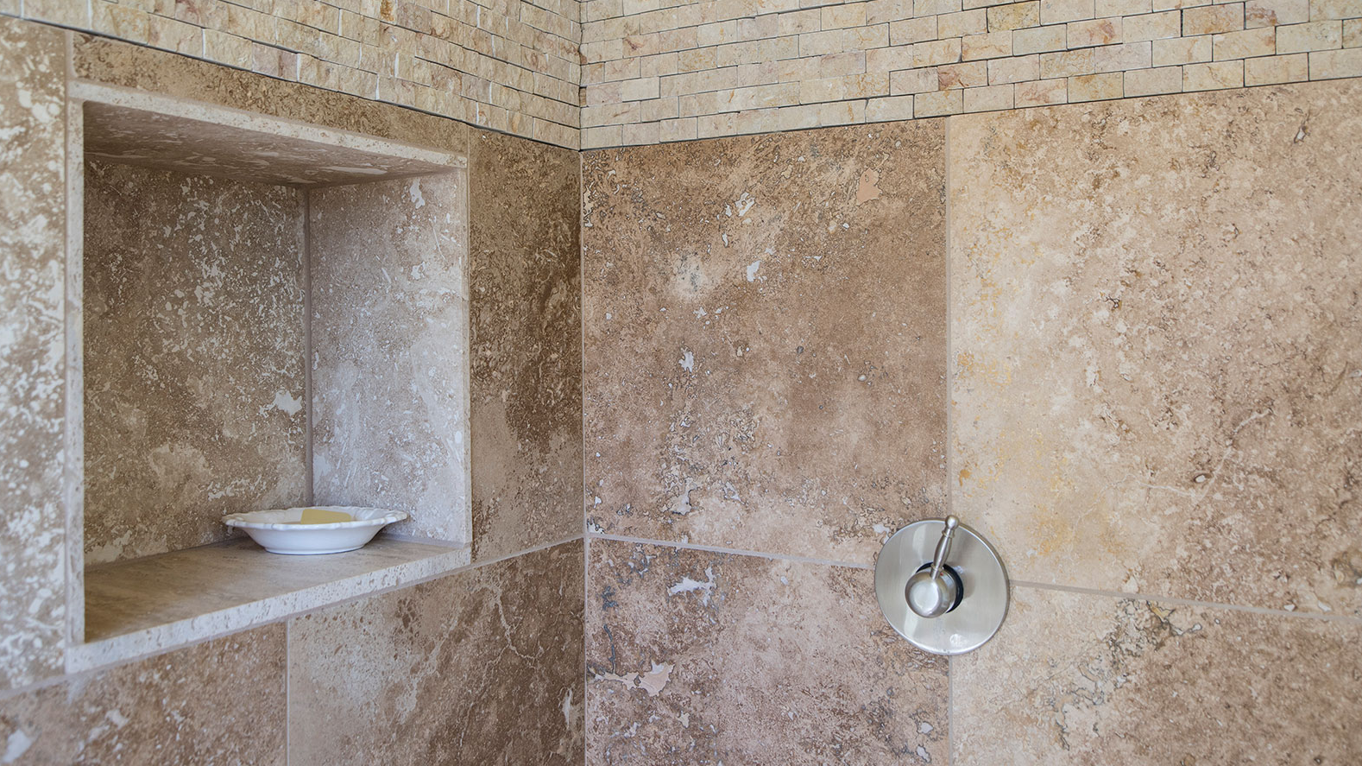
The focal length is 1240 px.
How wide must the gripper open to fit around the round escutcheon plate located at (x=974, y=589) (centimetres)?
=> 15 cm.
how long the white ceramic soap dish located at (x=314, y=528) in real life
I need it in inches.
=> 8 in.
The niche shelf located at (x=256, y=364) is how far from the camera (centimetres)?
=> 141 cm.
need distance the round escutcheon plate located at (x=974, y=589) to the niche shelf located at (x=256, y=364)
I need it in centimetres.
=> 82 cm.
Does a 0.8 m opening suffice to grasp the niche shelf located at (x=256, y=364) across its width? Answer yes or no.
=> Yes.
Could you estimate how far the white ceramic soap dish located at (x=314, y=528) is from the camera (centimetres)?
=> 128 cm.
